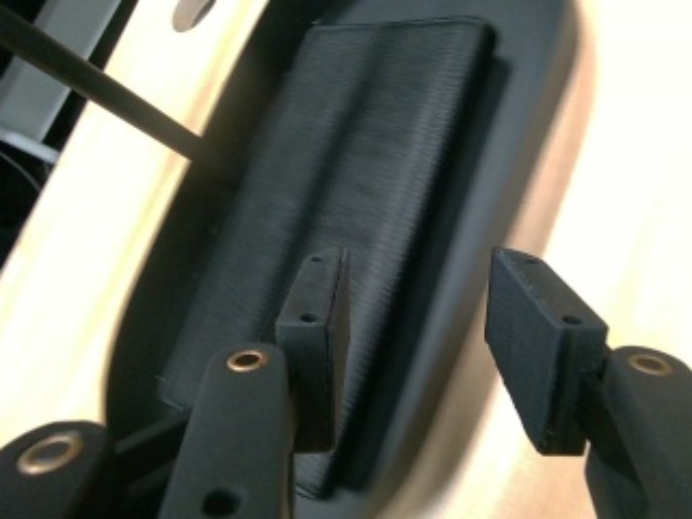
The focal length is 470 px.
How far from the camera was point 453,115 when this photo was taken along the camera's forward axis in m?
0.178

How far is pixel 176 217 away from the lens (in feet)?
0.756

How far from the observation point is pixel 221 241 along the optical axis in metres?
0.225

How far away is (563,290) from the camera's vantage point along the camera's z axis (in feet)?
0.268

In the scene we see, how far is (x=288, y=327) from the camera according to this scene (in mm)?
75

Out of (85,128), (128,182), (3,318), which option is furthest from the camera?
(85,128)

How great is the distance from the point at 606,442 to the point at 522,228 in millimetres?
113

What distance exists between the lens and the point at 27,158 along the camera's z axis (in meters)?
1.442

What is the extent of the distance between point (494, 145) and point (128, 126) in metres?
0.271

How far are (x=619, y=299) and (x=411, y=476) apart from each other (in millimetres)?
92

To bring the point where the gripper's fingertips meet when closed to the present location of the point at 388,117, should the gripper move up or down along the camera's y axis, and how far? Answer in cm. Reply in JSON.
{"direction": "up", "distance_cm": 6.5}

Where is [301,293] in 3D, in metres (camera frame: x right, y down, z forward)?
(-0.008, 0.006, 0.085)

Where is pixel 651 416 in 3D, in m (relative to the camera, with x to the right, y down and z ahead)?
(0.039, 0.020, 0.057)

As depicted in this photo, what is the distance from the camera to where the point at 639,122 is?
0.518 feet

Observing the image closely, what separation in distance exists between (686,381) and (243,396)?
62mm

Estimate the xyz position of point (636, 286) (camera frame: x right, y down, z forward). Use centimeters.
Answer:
(9.3, 0.9, 14.4)

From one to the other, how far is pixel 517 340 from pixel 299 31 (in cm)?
22.1

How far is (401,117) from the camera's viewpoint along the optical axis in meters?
0.188

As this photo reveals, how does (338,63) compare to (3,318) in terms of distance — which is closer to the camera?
(338,63)

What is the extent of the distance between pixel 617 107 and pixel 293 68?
152 mm

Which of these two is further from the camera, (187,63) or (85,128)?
(85,128)

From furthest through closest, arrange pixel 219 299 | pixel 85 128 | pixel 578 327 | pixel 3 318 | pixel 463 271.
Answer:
1. pixel 85 128
2. pixel 3 318
3. pixel 219 299
4. pixel 463 271
5. pixel 578 327

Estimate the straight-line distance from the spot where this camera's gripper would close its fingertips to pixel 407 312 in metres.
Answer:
0.062

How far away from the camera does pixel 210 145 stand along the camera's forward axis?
22.2 cm

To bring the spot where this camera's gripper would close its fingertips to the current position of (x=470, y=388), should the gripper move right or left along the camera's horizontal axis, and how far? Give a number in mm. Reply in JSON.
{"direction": "right", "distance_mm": 27}

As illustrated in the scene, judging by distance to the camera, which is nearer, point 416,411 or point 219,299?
point 416,411

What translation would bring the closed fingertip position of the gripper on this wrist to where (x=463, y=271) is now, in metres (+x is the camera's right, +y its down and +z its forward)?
(0.026, -0.003, 0.055)
